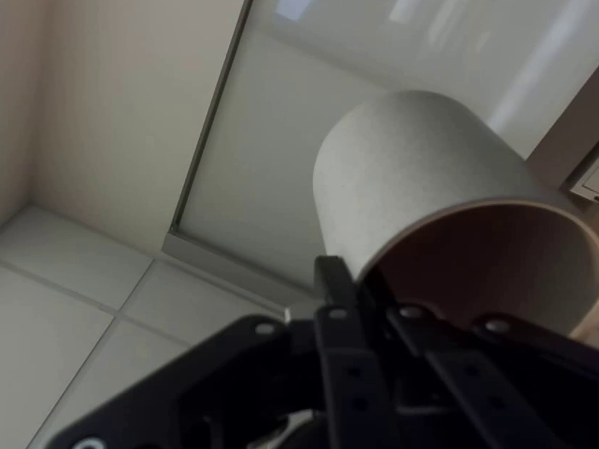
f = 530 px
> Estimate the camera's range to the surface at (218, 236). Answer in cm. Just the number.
167.2
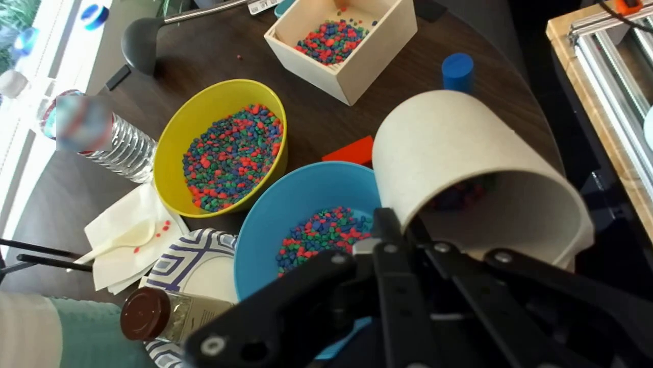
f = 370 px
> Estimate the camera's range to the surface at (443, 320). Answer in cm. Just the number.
9.7
